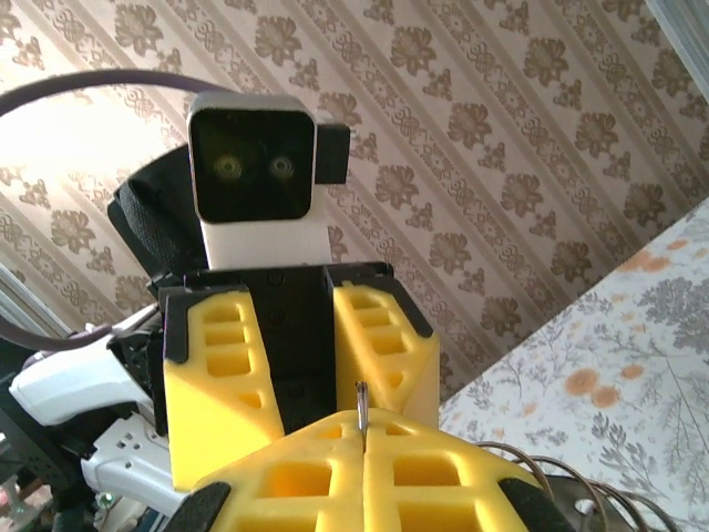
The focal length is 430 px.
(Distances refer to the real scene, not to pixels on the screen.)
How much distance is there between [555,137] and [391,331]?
2.079ft

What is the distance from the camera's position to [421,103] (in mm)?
638

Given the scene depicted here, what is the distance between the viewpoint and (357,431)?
8.0 centimetres

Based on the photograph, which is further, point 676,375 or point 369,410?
point 676,375

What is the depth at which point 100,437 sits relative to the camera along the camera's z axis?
1.337 ft

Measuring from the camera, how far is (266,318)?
165 millimetres

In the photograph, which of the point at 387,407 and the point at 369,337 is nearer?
the point at 387,407

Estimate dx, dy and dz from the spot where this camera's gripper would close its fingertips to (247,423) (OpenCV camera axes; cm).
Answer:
(-2.6, 0.0, 0.3)

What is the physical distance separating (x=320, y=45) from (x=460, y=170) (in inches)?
10.74

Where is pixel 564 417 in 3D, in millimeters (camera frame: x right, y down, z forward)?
(225, 165, 467)

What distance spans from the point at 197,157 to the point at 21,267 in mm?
704

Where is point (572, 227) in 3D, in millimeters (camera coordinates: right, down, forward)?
(339, -60, 681)

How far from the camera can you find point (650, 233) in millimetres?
686

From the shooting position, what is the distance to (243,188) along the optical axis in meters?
0.157

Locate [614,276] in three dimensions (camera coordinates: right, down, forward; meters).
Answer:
(0.362, 0.015, 0.606)

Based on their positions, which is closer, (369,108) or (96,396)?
(96,396)

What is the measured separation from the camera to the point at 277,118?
0.148 metres

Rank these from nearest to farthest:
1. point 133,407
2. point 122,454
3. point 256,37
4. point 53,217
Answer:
point 122,454 < point 133,407 < point 256,37 < point 53,217

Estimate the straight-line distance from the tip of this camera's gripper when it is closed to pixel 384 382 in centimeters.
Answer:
1.9

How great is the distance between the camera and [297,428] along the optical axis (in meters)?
0.166

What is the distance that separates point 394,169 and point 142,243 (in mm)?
480

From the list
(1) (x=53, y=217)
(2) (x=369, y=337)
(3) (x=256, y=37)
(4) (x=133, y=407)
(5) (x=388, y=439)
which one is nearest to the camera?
(5) (x=388, y=439)

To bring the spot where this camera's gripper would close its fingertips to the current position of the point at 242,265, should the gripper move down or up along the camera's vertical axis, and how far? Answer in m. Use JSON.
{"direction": "up", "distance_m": 0.036}

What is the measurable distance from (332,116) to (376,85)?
0.077 m

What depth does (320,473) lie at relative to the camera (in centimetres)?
7.2

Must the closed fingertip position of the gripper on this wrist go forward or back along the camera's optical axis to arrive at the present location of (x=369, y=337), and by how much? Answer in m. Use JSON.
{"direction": "forward", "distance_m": 0.036}

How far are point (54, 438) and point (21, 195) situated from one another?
0.435 m
